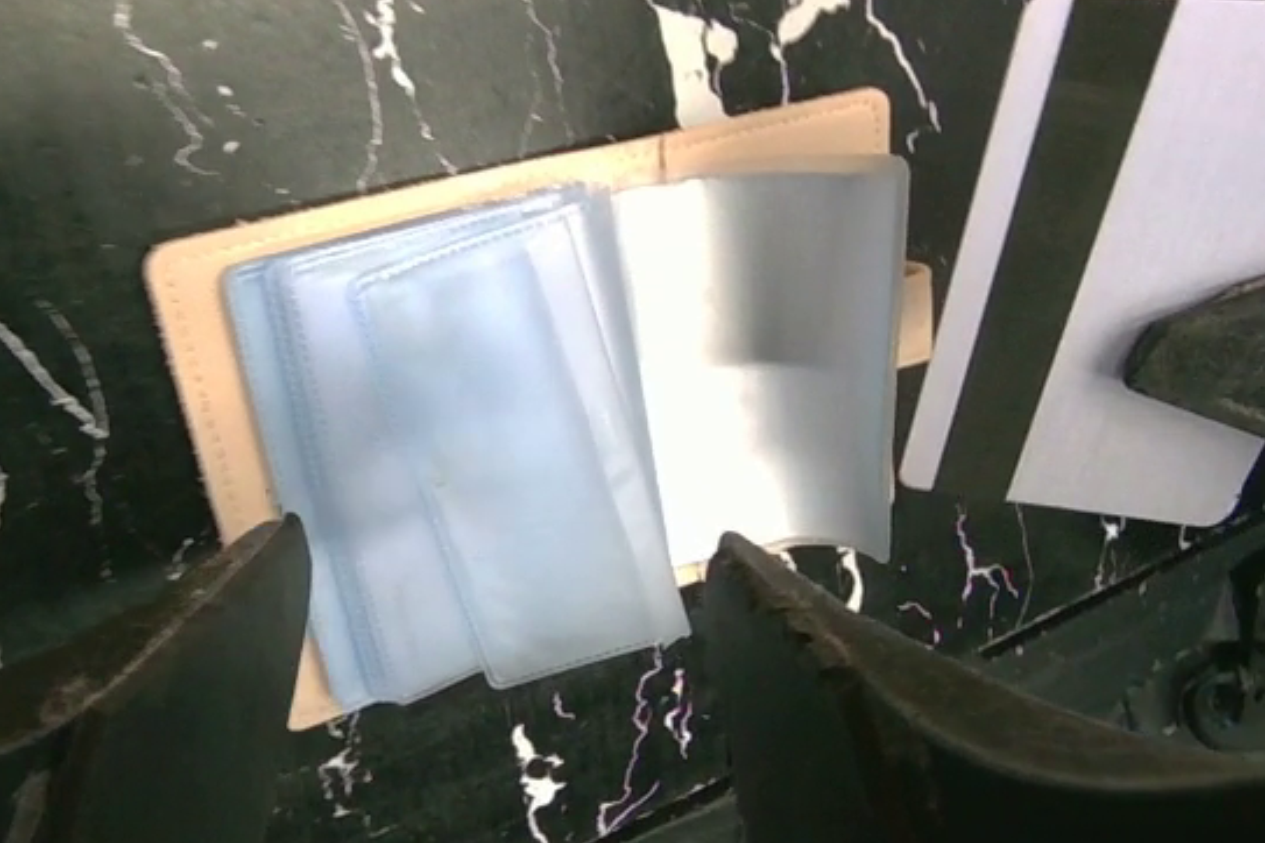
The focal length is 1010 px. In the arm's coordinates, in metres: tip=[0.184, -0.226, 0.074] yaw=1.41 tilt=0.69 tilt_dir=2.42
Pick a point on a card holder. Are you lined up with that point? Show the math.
Card holder: at (516, 420)
Where the gripper would land, going straight down: (397, 445)
Offset right in the image ≈ 0.024 m
Offset up in the image ≈ 0.002 m
Image right, in the arm's axes = (cos(yaw), sin(yaw)) = (cos(1.41), sin(1.41)) = (0.160, 0.987)
Image up, in the arm's axes = (-sin(yaw), cos(yaw)) = (-0.987, 0.160)
Move = offset right * image right + offset up * image up = 0.024 * (0.160, 0.987) + 0.002 * (-0.987, 0.160) = (0.002, 0.024) m
New position = tip + move = (0.184, -0.226) + (0.002, 0.024) = (0.186, -0.202) m
Length of the move = sqrt(0.002^2 + 0.024^2) = 0.024 m
Lined up (within 0.02 m)? 0.024 >= 0.02, so no
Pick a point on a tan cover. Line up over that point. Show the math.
Tan cover: at (832, 129)
Where the gripper would land, going straight down: (397, 445)
Offset right in the image ≈ 0.100 m
Offset up in the image ≈ 0.058 m
Image right, in the arm's axes = (cos(yaw), sin(yaw)) = (cos(1.41), sin(1.41)) = (0.160, 0.987)
Image up, in the arm's axes = (-sin(yaw), cos(yaw)) = (-0.987, 0.160)
Move = offset right * image right + offset up * image up = 0.100 * (0.160, 0.987) + 0.058 * (-0.987, 0.160) = (-0.041, 0.108) m
New position = tip + move = (0.184, -0.226) + (-0.041, 0.108) = (0.143, -0.118) m
Length of the move = sqrt((-0.041)^2 + 0.108^2) = 0.116 m
Already lined up (within 0.02 m)? 0.116 >= 0.02, so no
